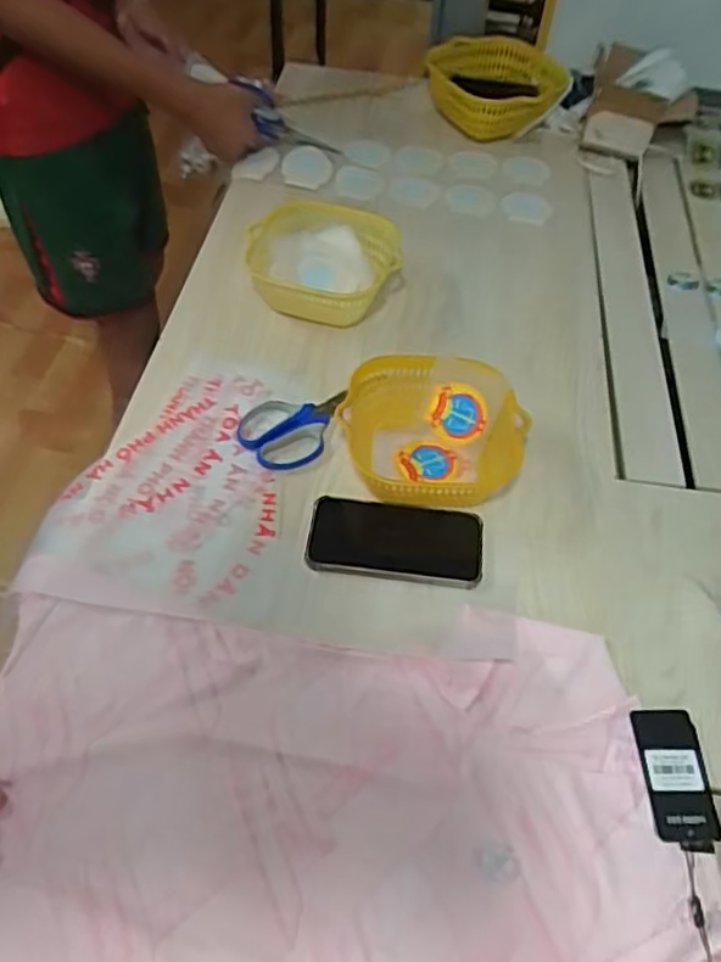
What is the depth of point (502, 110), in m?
1.146
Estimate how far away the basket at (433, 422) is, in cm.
74.4
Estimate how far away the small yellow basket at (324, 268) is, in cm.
88.9
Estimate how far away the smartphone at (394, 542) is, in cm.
69.2
